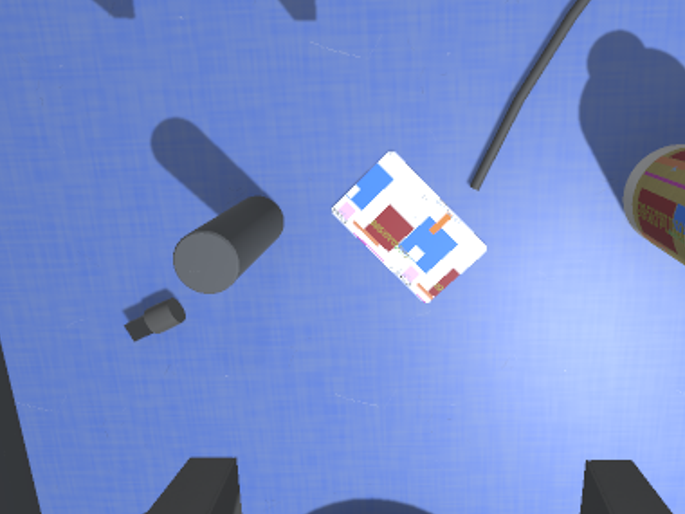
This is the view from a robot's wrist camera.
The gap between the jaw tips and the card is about 227 millimeters.
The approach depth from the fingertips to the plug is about 214 millimeters.
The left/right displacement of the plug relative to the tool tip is 159 millimeters left.
